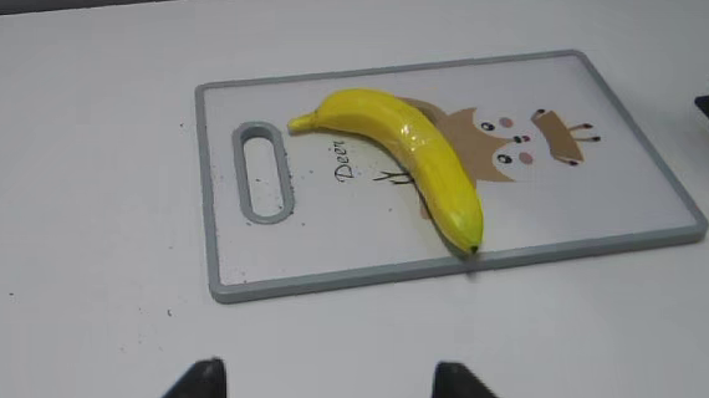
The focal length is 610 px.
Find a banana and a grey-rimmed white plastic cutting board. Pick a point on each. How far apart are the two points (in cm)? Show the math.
Banana: pixel (371, 113), depth: about 48.1 cm
Grey-rimmed white plastic cutting board: pixel (352, 226), depth: about 44.8 cm
Offset in the image plane: about 9.2 cm
Depth offset = 48.1 - 44.8 = 3.3 cm
Distance = sqrt(offset in the image plane^2 + depth offset^2) = sqrt(9.2^2 + 3.3^2) = 9.8 cm
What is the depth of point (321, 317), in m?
0.406
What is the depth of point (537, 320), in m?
0.408
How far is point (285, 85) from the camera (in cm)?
54.6
